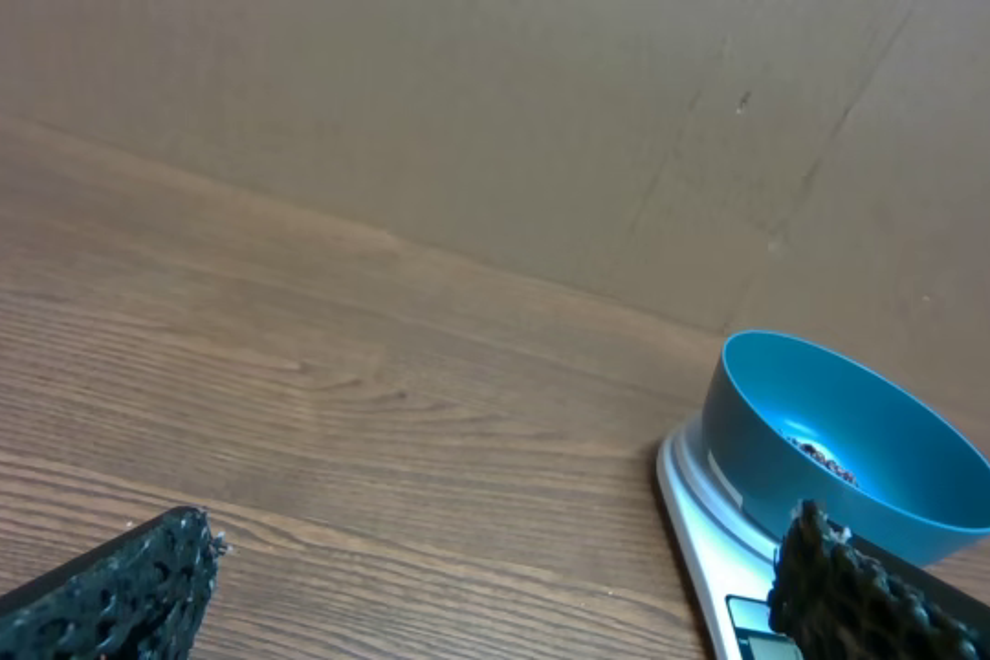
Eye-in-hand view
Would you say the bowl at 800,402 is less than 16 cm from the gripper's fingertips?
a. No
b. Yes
a
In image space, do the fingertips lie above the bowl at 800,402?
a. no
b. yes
a
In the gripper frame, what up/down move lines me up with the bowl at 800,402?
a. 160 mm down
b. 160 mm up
a
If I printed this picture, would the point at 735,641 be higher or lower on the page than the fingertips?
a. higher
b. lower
b
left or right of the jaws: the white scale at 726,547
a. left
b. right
b
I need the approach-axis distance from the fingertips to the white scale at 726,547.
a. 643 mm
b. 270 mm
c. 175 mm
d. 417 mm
c
